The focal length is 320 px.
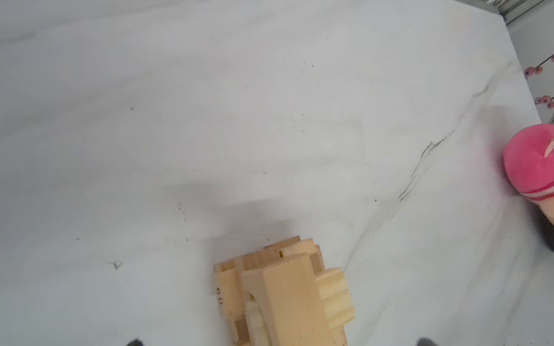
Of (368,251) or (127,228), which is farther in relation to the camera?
(368,251)

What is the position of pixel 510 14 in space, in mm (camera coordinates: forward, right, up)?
(589, 430, 273)

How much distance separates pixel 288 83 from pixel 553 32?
55.8 cm

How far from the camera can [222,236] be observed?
22.9cm

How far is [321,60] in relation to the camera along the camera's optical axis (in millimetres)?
322

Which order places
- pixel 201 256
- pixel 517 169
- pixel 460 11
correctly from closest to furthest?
pixel 201 256, pixel 517 169, pixel 460 11

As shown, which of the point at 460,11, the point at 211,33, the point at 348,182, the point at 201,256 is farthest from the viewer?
the point at 460,11

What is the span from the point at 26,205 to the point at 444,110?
414 mm

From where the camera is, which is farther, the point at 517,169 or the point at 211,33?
the point at 517,169

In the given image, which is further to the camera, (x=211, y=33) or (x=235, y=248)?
(x=211, y=33)

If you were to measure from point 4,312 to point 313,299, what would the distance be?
159 millimetres

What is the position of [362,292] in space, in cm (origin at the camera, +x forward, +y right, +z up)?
(26.9, 7.1, -9.3)

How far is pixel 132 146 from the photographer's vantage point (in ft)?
0.716

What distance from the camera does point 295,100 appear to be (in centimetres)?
29.2

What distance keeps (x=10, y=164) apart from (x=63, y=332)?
9.3cm

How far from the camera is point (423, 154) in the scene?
35.3 centimetres

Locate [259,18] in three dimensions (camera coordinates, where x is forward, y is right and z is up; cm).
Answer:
(29.9, -1.6, 13.3)

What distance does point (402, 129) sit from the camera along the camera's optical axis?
13.72 inches

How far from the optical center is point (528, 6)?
0.568 metres

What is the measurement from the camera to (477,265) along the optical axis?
34.4cm

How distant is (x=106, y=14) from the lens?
0.235 metres

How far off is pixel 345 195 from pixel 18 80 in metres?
0.245

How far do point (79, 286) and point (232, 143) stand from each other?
0.131m
